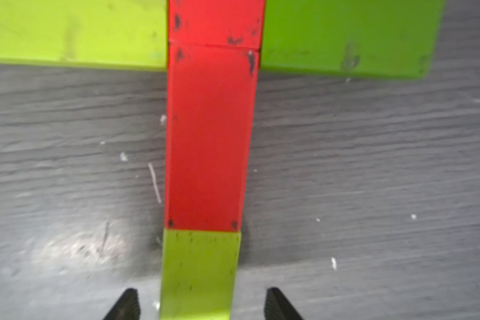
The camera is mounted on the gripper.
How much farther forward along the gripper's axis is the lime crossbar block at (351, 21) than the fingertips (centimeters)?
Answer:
2.7 cm forward.
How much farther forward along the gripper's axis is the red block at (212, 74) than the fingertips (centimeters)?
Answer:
1.5 cm forward.
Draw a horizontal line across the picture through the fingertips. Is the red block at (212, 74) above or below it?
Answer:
The red block at (212, 74) appears above the fingertips in the picture.
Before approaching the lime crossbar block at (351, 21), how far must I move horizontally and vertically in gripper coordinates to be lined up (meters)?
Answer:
Go 0.047 m to the right and 0.092 m up.
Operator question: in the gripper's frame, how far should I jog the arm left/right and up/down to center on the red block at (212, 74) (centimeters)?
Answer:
The in-plane displacement from the gripper axis to the red block at (212, 74) amounts to 0.1 cm to the right and 7.8 cm up.
